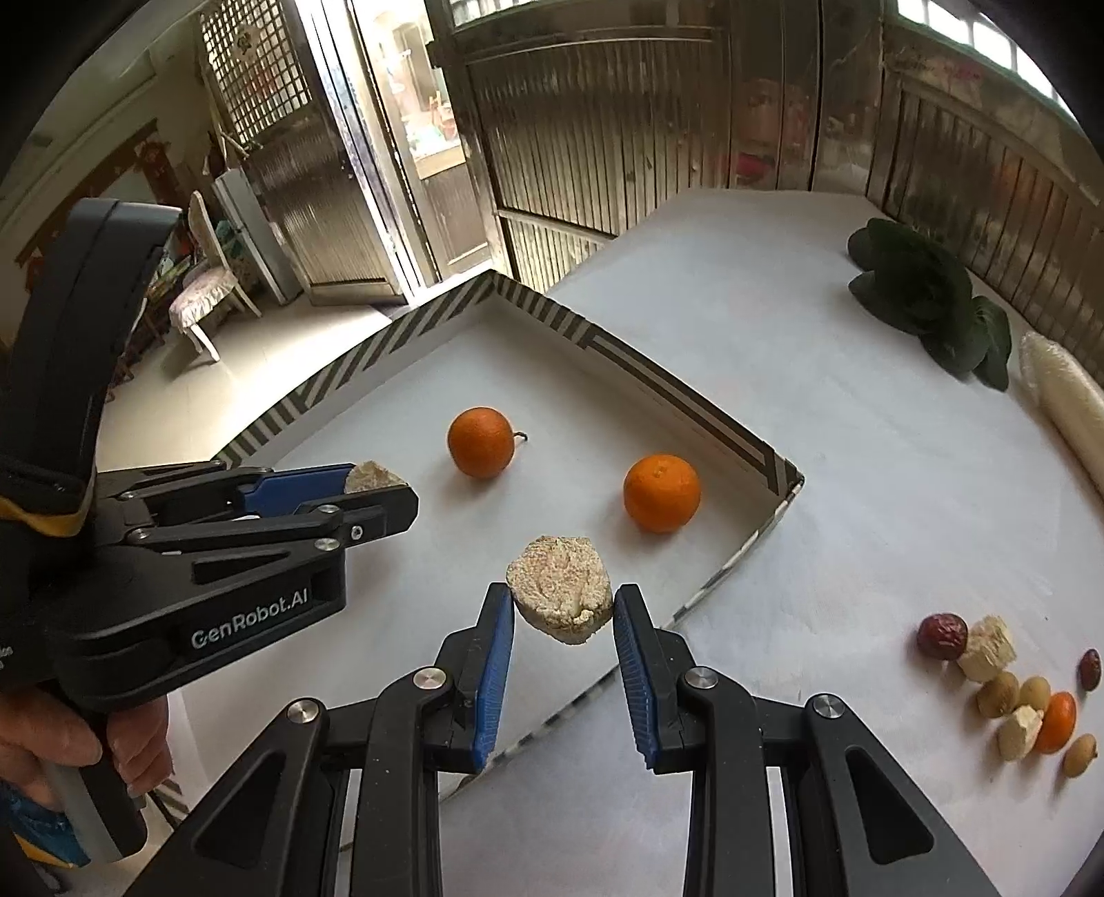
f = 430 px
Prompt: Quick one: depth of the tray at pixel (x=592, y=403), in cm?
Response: Estimated at 21.7 centimetres.

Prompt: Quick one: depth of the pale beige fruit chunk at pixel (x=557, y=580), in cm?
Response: Estimated at 11.6 centimetres.

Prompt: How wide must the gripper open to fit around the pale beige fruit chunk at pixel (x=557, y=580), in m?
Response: 0.026 metres or so.

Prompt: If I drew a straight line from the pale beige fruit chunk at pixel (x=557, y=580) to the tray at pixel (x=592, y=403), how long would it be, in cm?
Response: approx 12.4 centimetres

